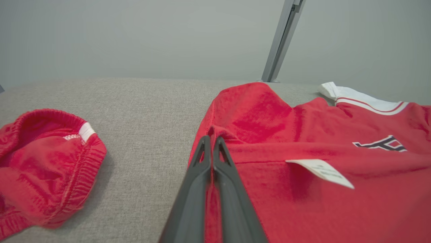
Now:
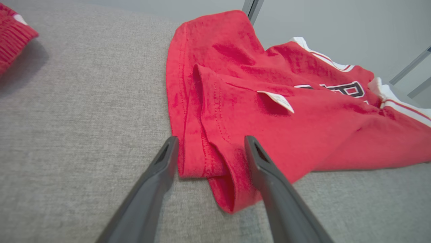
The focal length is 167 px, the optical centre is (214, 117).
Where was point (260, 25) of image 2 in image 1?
[290, 61]
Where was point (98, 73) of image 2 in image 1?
[158, 180]
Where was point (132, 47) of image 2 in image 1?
[182, 137]
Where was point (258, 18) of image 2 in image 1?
[287, 55]
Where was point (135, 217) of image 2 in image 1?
on the gripper
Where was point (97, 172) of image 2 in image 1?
out of view
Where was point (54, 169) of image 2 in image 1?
out of view
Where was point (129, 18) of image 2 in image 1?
[174, 96]
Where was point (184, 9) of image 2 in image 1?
[215, 60]
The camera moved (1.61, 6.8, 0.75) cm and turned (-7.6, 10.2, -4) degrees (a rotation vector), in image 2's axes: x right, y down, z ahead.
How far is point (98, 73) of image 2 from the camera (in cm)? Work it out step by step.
In image 1: (158, 180)
Lens distortion: small
Without the rotation = (158, 180) rotated by (7.6, -10.2, 4) degrees = (122, 155)
Disparity in y = 155 − 73 = 82 px
Pixels from centre = 155 − 117 = 38 px
Depth = (focal length × move down − pixels from centre × move ahead) ÷ disparity = (167 × 6.8 − 38 × 0.75) ÷ 82 = (1135.6 − 28.5) ÷ 82 = 1107.1 ÷ 82 = 13.5 cm
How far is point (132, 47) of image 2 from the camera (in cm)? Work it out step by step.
In image 1: (182, 137)
Lens distortion: small
Without the rotation = (182, 137) rotated by (7.6, -10.2, 4) degrees = (149, 112)
Disparity in y = 112 − 47 = 65 px
Pixels from centre = 112 − 117 = -5 px
Depth = (focal length × move down − pixels from centre × move ahead) ÷ disparity = (167 × 6.8 − (-5) × 0.75) ÷ 65 = (1135.6 − (-3.75)) ÷ 65 = 1139.35 ÷ 65 = 17.5 cm
